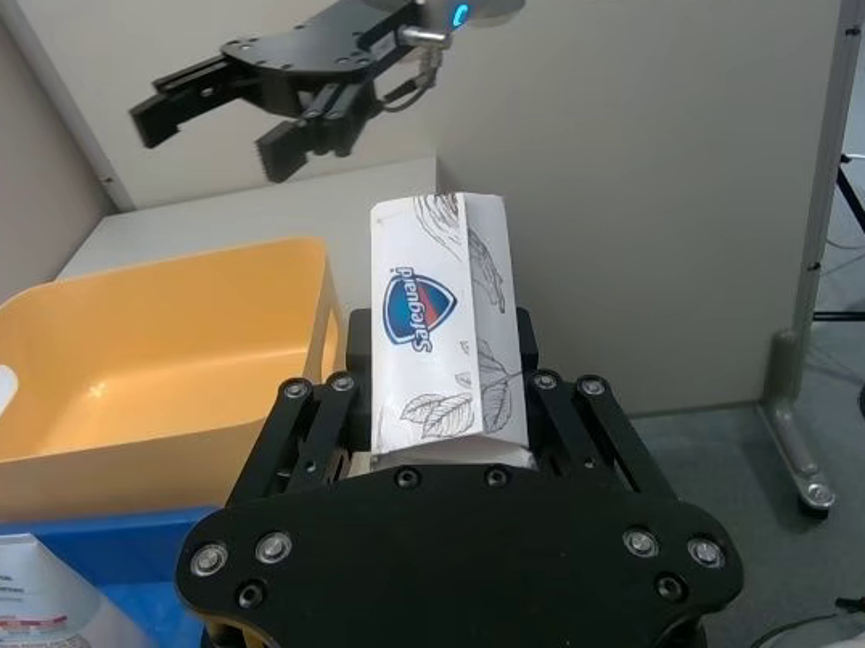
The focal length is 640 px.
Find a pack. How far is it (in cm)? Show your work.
Pixel: (433, 343)
Endpoints: (372, 326), (517, 319)
Span in pixels = √((517 − 372)² + (326 − 319)²) = 145 px
Physical span ≈ 3.5 cm
Depth = focal length × physical span / span in pixels = 640 × 3.5 / 145 = 15.4 cm
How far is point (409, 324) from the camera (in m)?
0.147
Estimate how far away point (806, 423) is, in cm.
118.6
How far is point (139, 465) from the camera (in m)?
0.389
